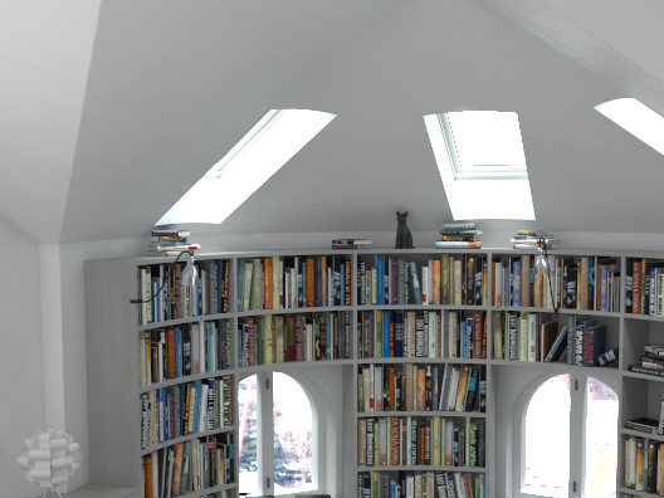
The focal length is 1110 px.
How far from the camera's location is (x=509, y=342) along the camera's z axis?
7.76 meters

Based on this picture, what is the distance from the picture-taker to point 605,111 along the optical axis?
6374 millimetres

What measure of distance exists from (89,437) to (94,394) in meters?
0.27

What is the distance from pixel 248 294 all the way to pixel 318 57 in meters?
2.06

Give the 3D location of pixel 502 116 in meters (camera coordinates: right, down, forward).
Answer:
(3.13, -2.43, 20.75)

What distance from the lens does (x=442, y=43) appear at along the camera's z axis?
20.8 ft

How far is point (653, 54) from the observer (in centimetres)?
381

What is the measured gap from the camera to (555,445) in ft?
97.8

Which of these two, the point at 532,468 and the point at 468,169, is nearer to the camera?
the point at 468,169

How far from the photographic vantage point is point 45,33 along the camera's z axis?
411 centimetres

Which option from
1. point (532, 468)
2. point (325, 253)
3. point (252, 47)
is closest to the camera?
point (252, 47)

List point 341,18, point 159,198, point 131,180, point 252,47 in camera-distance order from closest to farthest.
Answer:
1. point 252,47
2. point 341,18
3. point 131,180
4. point 159,198

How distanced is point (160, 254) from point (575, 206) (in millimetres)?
2775

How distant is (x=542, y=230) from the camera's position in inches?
302

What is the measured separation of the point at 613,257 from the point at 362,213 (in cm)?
174

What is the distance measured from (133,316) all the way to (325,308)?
160 cm

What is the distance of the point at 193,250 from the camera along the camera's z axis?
7163mm

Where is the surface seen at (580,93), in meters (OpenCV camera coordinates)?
(1.38, -0.86, 6.28)

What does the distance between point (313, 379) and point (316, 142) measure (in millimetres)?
1939

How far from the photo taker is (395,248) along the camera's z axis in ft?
25.7

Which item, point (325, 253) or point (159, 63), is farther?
point (325, 253)

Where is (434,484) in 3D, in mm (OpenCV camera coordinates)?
(759, 1746, 8196)

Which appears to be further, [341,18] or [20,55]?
[341,18]
